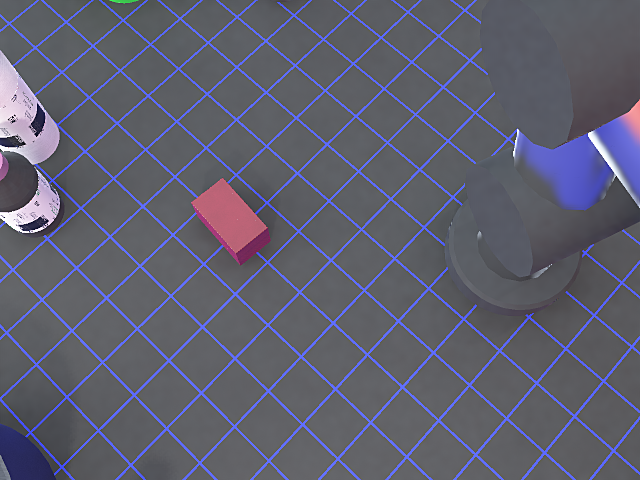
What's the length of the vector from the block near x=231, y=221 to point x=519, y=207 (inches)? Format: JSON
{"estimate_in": 11.5}
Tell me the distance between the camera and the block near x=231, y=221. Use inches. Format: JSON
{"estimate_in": 28.8}
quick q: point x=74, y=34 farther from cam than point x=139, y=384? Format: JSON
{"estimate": true}
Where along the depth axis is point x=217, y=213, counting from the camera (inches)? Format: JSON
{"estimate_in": 28.9}
